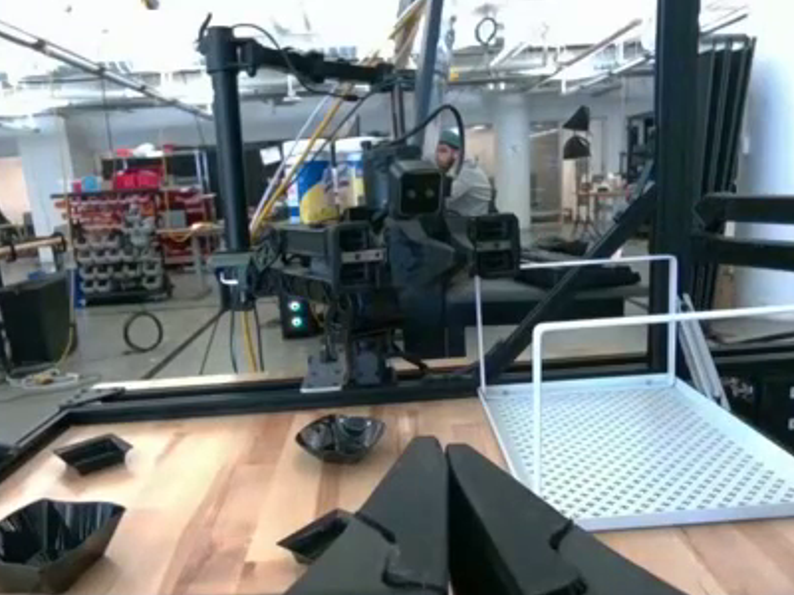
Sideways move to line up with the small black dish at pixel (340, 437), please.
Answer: 5.6 centimetres to the left, roughly.
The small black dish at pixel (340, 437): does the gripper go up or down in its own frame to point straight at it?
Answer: The gripper should go down.
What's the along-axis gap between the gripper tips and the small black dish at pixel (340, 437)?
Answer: Approximately 39.4 centimetres.
